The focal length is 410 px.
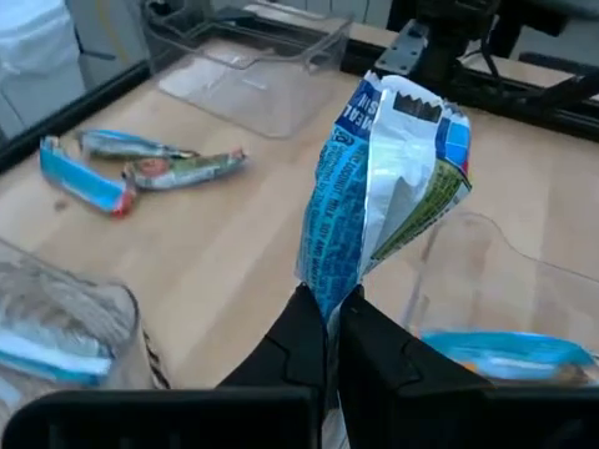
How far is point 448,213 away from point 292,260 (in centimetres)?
17.8

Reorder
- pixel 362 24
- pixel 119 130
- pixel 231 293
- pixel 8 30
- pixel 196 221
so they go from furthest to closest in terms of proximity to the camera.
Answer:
pixel 8 30, pixel 362 24, pixel 119 130, pixel 196 221, pixel 231 293

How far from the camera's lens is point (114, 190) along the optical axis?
399mm

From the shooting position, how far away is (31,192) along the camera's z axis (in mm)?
413

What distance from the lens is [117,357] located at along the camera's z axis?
0.306m

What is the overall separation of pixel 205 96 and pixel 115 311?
0.327 metres

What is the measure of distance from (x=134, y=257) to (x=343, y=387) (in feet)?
1.079

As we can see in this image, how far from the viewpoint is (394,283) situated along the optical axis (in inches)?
14.53

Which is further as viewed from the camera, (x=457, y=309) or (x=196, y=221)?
(x=196, y=221)

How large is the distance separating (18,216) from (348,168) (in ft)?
1.374

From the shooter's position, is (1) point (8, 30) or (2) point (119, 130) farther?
(1) point (8, 30)

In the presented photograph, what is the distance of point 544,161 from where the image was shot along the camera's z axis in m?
0.505

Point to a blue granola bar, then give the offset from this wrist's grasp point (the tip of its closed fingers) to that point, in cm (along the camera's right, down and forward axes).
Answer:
(386, 187), offset (1.4, -2.8, -1.8)

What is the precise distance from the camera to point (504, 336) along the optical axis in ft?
1.024

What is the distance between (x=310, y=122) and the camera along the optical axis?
20.78 inches

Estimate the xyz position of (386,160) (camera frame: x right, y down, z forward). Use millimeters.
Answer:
(20, -15, 94)

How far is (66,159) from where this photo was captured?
1.358 feet

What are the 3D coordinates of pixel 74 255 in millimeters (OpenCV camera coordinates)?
(-211, 29, 367)
